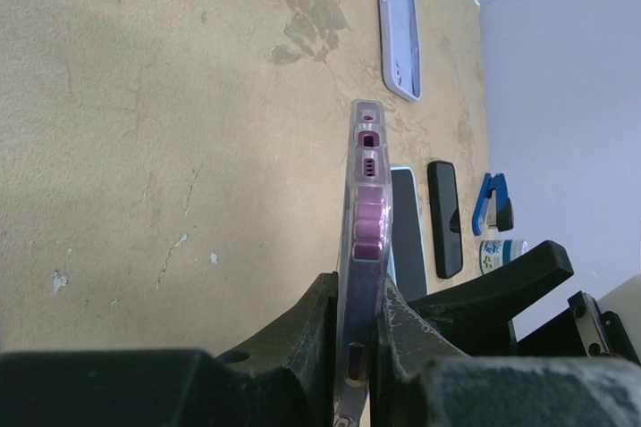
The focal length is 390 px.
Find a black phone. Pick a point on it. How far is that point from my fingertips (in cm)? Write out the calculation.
Where the fingertips would meet: pixel (358, 281), depth ≈ 14.8 cm
Black phone: pixel (442, 180), depth ≈ 49.3 cm
Forward = object depth − fingertip depth = 49.3 − 14.8 = 34.5 cm
Right of the fingertips ≈ 9.0 cm
Down from the fingertips ≈ -7.0 cm
Straight-line distance = √(forward² + right² + down²) = √(34.5² + 9.0² + (-7.0)²) = 36.3 cm
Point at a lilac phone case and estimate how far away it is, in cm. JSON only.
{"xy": [366, 230], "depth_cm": 8.8}
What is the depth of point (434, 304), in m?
0.204
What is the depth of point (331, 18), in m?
0.323
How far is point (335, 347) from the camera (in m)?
0.105
